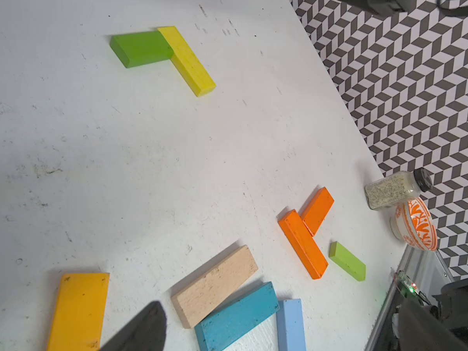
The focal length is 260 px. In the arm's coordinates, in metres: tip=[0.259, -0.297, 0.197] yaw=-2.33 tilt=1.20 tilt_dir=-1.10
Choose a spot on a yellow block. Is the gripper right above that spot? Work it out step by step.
Yellow block: pixel (83, 289)
Going straight down, the gripper lands at: (126, 329)
Offset right in the image ≈ -0.039 m
Offset up in the image ≈ 0.021 m
Image right, in the arm's axes = (cos(yaw), sin(yaw)) = (cos(-2.33), sin(-2.33)) = (-0.688, -0.725)
Image up, in the arm's axes = (-sin(yaw), cos(yaw)) = (0.725, -0.688)
Move = offset right * image right + offset up * image up = -0.039 * (-0.688, -0.725) + 0.021 * (0.725, -0.688) = (0.042, 0.014) m
Goal = tip + move = (0.259, -0.297) + (0.042, 0.014) = (0.301, -0.283) m
Length of the move = sqrt(0.042^2 + 0.014^2) = 0.044 m
Lined up (within 0.02 m)? 0.044 >= 0.02, so no
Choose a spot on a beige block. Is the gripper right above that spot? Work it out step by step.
Beige block: pixel (197, 299)
Going straight down, the gripper lands at: (126, 329)
Offset right in the image ≈ 0.053 m
Offset up in the image ≈ 0.023 m
Image right, in the arm's axes = (cos(yaw), sin(yaw)) = (cos(-2.33), sin(-2.33)) = (-0.688, -0.725)
Image up, in the arm's axes = (-sin(yaw), cos(yaw)) = (0.725, -0.688)
Move = offset right * image right + offset up * image up = 0.053 * (-0.688, -0.725) + 0.023 * (0.725, -0.688) = (-0.020, -0.054) m
Goal = tip + move = (0.259, -0.297) + (-0.020, -0.054) = (0.239, -0.351) m
Length of the move = sqrt((-0.020)^2 + (-0.054)^2) = 0.058 m
Lined up (within 0.02 m)? 0.058 >= 0.02, so no
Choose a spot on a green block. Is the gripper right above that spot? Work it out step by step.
Green block: pixel (140, 47)
Going straight down, the gripper lands at: (126, 329)
Offset right in the image ≈ -0.065 m (measured parallel to the ground, though from here the point appears right of the landing spot)
Offset up in the image ≈ 0.253 m
Image right, in the arm's axes = (cos(yaw), sin(yaw)) = (cos(-2.33), sin(-2.33)) = (-0.688, -0.725)
Image up, in the arm's axes = (-sin(yaw), cos(yaw)) = (0.725, -0.688)
Move = offset right * image right + offset up * image up = -0.065 * (-0.688, -0.725) + 0.253 * (0.725, -0.688) = (0.228, -0.127) m
Goal = tip + move = (0.259, -0.297) + (0.228, -0.127) = (0.487, -0.424) m
Length of the move = sqrt(0.228^2 + (-0.127)^2) = 0.261 m
Lined up (within 0.02 m)? 0.261 >= 0.02, so no
